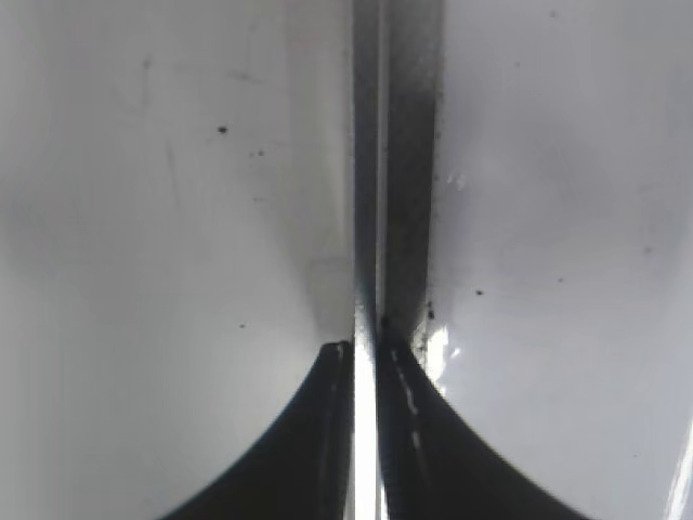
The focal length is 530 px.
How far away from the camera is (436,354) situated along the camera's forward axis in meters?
0.127

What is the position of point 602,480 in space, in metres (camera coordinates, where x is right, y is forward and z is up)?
(0.068, 0.143, -0.063)

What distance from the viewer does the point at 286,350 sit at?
13.1 cm

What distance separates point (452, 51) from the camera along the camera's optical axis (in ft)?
0.342

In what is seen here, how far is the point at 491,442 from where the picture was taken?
0.137 m

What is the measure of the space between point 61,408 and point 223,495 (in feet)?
0.321

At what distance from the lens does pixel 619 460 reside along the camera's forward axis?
14.1cm

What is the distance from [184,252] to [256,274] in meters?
0.017

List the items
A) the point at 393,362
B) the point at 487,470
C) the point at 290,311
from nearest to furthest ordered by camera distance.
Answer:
the point at 487,470 < the point at 393,362 < the point at 290,311

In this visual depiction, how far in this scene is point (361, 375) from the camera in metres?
0.128

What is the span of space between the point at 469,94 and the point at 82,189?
0.282ft

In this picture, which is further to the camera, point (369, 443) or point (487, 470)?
point (369, 443)

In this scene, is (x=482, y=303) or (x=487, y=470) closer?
(x=487, y=470)

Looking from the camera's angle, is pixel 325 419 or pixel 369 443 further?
pixel 369 443

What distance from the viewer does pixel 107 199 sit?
4.72 inches

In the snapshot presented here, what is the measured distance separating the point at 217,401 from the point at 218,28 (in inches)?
3.53

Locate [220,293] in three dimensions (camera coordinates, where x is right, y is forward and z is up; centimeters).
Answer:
(-3.0, 12.7, -1.2)

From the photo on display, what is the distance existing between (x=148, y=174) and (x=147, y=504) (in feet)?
0.315

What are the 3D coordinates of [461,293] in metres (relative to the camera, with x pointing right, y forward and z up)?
(0.026, 0.122, -0.012)

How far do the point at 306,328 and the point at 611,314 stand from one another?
7.2 centimetres

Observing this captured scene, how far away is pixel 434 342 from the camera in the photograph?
126 millimetres

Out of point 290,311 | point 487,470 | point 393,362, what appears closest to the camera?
point 487,470

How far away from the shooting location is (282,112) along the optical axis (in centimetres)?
11.1
